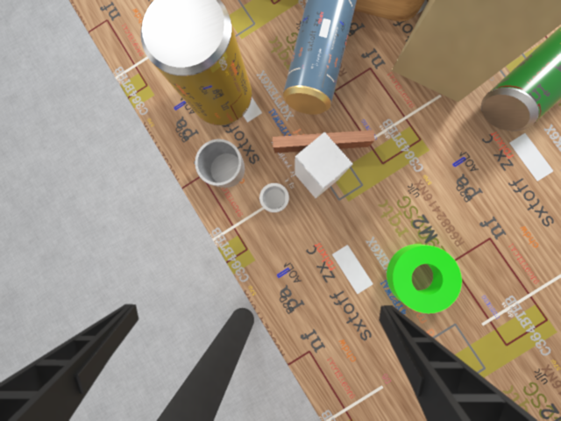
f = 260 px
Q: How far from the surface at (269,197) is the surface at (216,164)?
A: 0.074 m
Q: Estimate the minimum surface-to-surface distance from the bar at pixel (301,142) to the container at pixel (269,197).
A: 0.038 m
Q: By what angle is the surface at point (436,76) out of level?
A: 90 degrees
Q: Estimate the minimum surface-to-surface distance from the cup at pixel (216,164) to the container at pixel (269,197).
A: 0.027 m
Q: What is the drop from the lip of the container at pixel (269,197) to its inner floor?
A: 0.011 m
